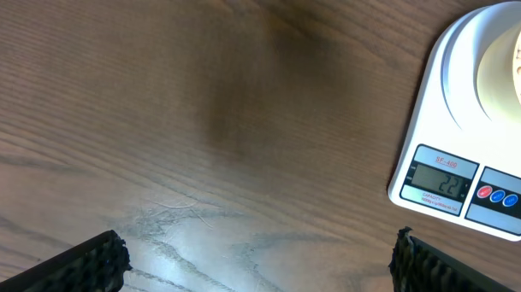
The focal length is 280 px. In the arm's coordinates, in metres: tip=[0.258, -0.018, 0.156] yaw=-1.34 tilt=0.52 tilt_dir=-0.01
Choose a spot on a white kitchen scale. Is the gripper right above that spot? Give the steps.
White kitchen scale: at (463, 178)
Going straight down, the gripper lands at: (236, 198)
Gap right in the picture ≈ 0.216 m
Gap up in the picture ≈ 0.020 m
Picture right, in the arm's axes = (cos(yaw), sin(yaw)) = (cos(-1.34), sin(-1.34)) = (0.229, -0.973)
Picture up, in the arm's axes = (-sin(yaw), cos(yaw)) = (0.973, 0.229)
Move = gap right × picture right + gap up × picture up = 0.216 × (0.229, -0.973) + 0.020 × (0.973, 0.229) = (0.069, -0.206) m
New position = tip + move = (0.258, -0.018) + (0.069, -0.206) = (0.327, -0.224) m
Length of the move = √(0.069² + (-0.206)²) = 0.217 m
Lined up (within 0.02 m)? 0.217 ≥ 0.02, so no
